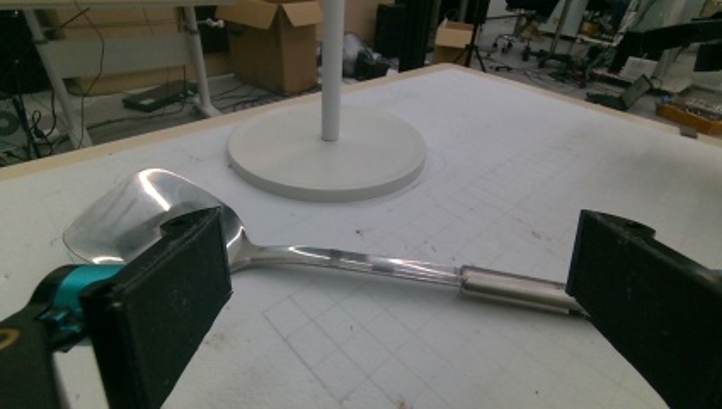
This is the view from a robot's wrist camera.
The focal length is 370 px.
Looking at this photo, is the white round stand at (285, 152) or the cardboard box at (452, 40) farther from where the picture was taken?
The cardboard box sits farther back.

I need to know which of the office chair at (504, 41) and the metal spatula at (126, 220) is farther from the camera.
The office chair.

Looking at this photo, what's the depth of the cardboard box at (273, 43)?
216.2 centimetres from the camera.

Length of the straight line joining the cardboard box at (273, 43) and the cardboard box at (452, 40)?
About 124.5 centimetres apart.

